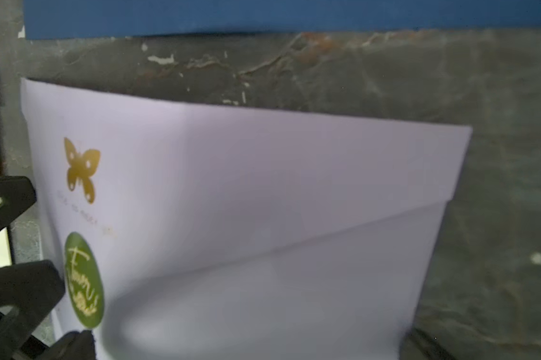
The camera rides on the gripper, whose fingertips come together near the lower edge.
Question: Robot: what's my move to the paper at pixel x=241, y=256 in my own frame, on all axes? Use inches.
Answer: 0.1 to the left; 0.4 up; 1.0 forward

